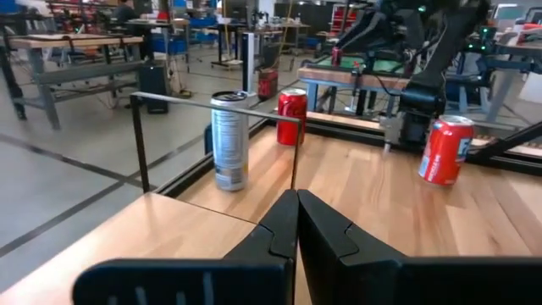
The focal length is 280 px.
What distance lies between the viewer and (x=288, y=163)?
1.853 feet

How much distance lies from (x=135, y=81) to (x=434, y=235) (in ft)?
13.584

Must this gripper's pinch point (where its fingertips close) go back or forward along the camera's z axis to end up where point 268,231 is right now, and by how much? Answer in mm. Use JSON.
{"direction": "back", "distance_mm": 40}

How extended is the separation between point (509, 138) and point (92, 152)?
110.60 inches

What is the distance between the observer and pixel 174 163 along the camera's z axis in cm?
230.5

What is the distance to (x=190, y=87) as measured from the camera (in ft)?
14.123

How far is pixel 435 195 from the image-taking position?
48.0cm

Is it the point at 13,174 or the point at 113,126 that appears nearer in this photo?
the point at 13,174

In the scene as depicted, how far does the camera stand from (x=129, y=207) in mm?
340

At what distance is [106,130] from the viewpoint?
2.900m

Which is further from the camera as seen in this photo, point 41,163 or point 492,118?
point 41,163

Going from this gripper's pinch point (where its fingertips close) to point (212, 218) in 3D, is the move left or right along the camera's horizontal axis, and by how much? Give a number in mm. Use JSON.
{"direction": "left", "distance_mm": 83}

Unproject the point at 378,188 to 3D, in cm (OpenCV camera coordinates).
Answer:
(19.1, 6.0, 49.3)

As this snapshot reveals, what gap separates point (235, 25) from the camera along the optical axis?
4.596m

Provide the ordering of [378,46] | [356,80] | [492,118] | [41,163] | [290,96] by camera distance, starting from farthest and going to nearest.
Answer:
1. [41,163]
2. [492,118]
3. [356,80]
4. [290,96]
5. [378,46]

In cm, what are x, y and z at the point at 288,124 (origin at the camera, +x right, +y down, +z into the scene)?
(3.5, -6.7, 61.4)

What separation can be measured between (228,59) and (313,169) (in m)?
5.066

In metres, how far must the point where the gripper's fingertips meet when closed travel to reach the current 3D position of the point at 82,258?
0.264

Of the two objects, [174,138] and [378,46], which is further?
[174,138]

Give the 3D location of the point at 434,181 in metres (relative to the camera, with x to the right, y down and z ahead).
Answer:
(0.300, 0.050, 0.507)

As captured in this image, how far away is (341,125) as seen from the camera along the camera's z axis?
2.439ft

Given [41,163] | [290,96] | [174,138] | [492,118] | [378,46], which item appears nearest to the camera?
[378,46]

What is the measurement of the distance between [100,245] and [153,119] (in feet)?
10.583

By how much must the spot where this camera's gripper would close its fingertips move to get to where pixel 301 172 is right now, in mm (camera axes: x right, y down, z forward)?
(45, 15, 425)

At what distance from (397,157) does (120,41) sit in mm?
3578

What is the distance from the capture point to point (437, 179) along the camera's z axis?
1.645ft

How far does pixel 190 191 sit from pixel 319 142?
34.2 cm
